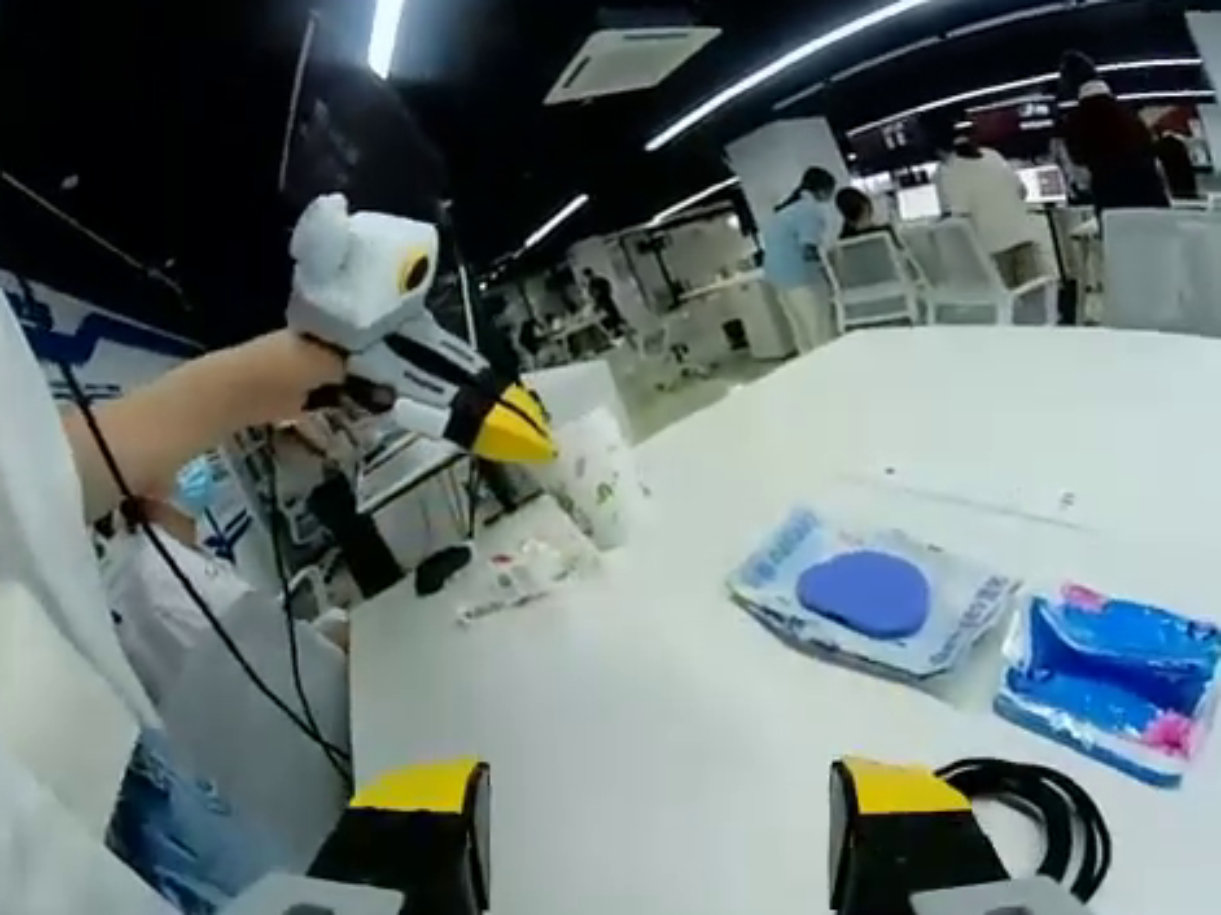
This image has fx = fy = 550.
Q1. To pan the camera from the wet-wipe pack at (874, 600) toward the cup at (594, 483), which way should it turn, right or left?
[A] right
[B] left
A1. [B]

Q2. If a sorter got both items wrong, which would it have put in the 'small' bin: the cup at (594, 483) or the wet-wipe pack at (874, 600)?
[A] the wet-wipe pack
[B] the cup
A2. [A]

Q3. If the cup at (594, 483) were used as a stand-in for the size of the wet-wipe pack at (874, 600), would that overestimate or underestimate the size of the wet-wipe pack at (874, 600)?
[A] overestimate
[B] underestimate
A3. [B]

